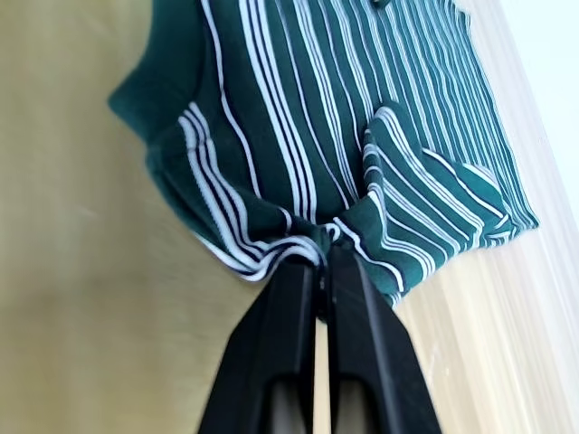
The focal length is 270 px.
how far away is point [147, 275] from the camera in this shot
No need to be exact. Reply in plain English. Point [147, 275] sits 10 cm from the camera.
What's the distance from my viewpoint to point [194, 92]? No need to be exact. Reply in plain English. The z-distance from the camera to point [194, 92] is 13 cm.
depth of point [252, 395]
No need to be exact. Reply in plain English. In camera coordinates, point [252, 395] has a depth of 5 cm.
